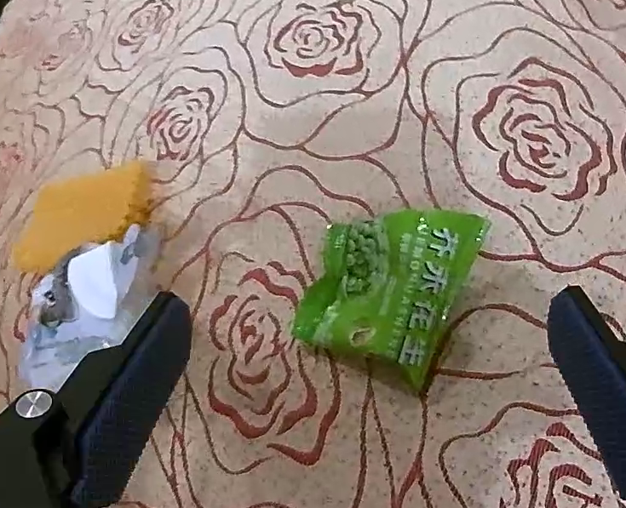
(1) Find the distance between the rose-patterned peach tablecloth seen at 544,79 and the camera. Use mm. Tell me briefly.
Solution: Maybe 214 millimetres.
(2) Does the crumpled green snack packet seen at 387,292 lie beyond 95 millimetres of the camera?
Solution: yep
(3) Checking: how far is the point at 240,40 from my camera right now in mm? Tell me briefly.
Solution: Maybe 308 millimetres.
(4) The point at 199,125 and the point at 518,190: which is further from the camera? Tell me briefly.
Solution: The point at 199,125.
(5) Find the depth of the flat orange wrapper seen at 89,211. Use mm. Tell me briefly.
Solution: I'd say 245 millimetres.
